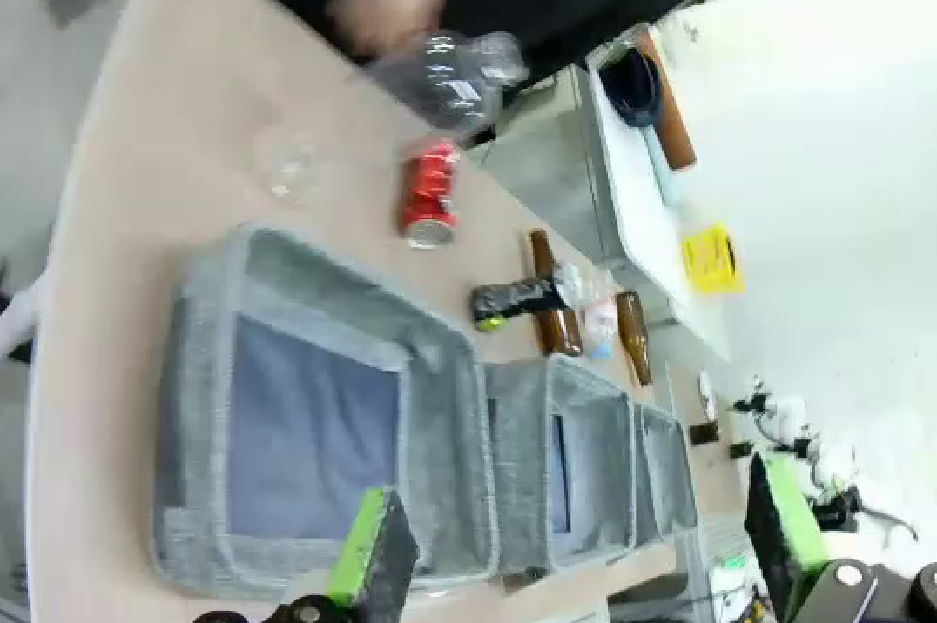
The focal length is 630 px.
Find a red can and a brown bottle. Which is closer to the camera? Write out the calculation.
Red can: pixel (429, 206), depth: about 63.9 cm
Brown bottle: pixel (629, 310), depth: about 124.7 cm
Compare the depths: 63.9 < 124.7
Answer: red can
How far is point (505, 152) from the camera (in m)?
2.484
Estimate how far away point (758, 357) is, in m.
3.711
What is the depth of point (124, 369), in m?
0.325
